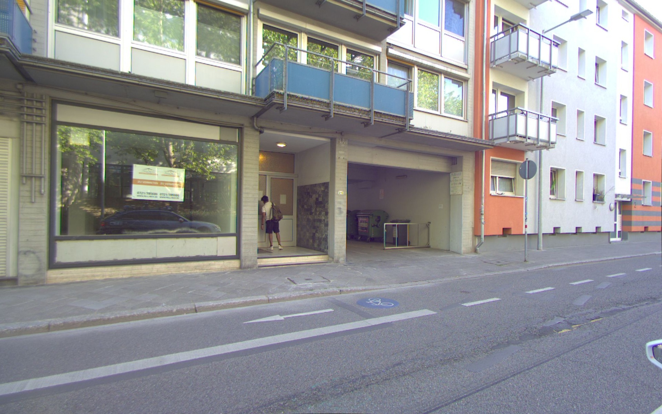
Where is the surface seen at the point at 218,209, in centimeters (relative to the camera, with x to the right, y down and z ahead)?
(-330, 0, 972)

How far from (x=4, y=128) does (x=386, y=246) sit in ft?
34.4

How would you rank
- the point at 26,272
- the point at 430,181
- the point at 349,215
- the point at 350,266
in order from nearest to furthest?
the point at 26,272
the point at 350,266
the point at 430,181
the point at 349,215

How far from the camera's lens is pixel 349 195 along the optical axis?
1869 cm

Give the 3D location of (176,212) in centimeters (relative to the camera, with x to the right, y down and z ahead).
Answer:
(-934, 14, 2021)

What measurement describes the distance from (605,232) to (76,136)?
2240cm

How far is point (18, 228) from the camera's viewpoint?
20.2ft

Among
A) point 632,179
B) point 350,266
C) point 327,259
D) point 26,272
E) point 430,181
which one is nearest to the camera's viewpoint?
point 26,272

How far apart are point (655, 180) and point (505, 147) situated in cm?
1512

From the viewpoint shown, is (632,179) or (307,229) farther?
(632,179)

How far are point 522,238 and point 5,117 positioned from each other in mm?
16096

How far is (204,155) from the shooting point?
10409 millimetres

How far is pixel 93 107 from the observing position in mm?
6742

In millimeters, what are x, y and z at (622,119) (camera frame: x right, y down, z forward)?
(15758, -4717, 18491)

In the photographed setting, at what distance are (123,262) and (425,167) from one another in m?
9.42

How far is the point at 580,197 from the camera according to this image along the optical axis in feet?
52.2

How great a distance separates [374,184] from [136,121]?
11.4 m

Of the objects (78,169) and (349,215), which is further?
(349,215)

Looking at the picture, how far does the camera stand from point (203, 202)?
1232 cm

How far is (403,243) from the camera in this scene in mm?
13061

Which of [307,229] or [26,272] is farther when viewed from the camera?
[307,229]

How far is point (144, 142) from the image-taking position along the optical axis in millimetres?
8277

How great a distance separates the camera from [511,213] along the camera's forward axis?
525 inches
